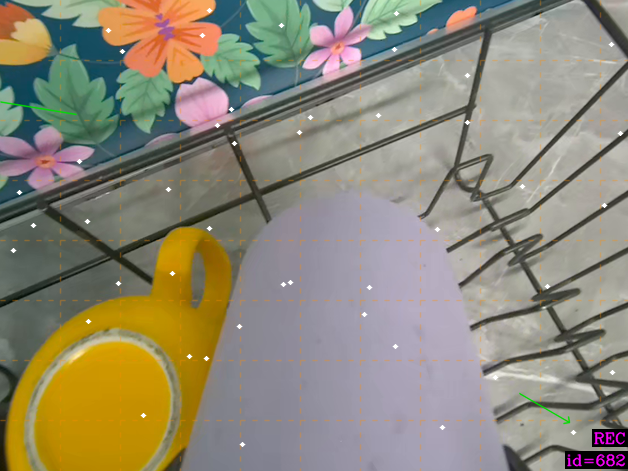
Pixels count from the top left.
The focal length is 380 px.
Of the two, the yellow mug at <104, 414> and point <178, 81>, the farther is point <178, 81>.
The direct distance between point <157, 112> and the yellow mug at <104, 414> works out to 24.2 centimetres.
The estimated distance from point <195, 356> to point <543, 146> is 29.7 centimetres.
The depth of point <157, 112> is 31.8 centimetres.
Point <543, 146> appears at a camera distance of 29.5 centimetres.
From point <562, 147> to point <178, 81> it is 30.7 centimetres.
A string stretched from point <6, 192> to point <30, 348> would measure 12.6 centimetres.
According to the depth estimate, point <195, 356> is 14.2 centimetres from the camera.
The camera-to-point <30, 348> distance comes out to 27.2 centimetres.
